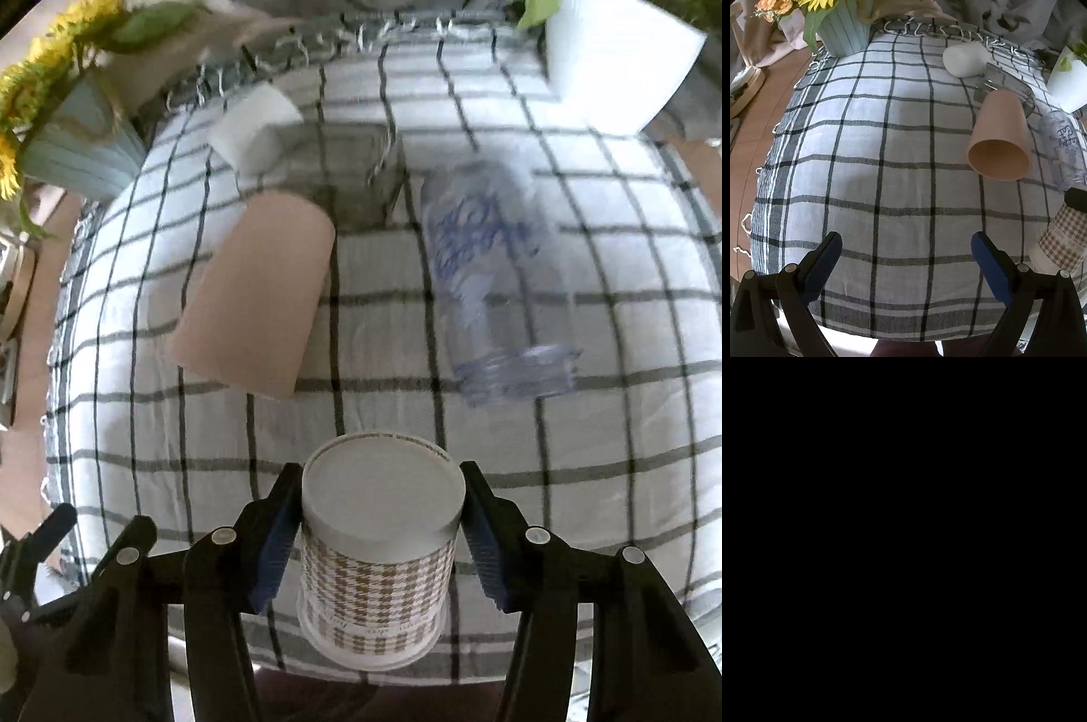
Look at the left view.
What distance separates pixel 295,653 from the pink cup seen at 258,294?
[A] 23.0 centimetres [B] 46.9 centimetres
[A]
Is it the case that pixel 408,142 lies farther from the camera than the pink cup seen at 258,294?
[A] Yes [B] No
[A]
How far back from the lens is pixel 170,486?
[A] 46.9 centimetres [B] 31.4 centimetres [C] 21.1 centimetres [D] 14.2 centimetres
[C]
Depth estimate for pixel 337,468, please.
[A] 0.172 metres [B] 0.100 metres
[B]
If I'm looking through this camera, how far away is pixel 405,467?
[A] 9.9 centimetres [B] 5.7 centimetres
[A]
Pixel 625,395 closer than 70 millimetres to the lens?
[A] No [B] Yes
[A]
